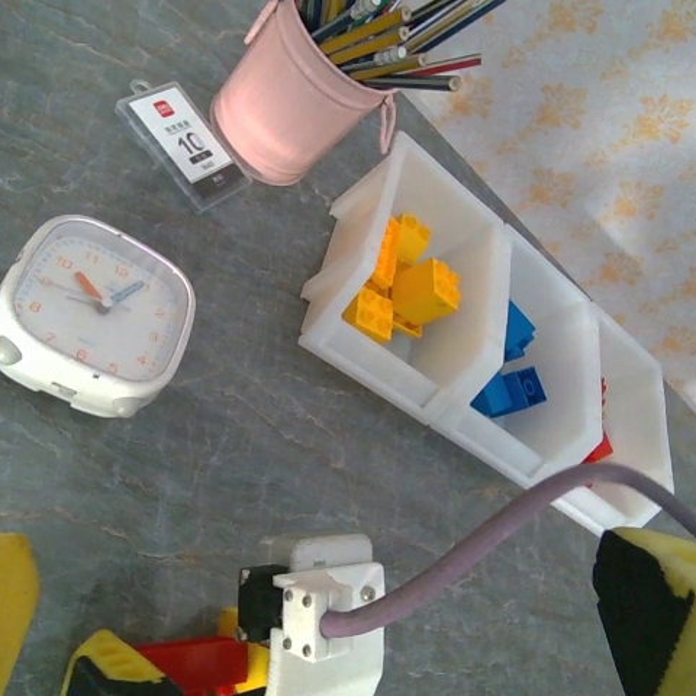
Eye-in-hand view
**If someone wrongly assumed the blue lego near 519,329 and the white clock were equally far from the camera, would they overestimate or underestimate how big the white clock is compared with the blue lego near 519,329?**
overestimate

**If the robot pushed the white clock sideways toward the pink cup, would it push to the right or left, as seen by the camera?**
right

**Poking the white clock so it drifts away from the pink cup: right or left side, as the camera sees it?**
right

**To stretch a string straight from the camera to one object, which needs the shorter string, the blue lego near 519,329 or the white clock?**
the white clock

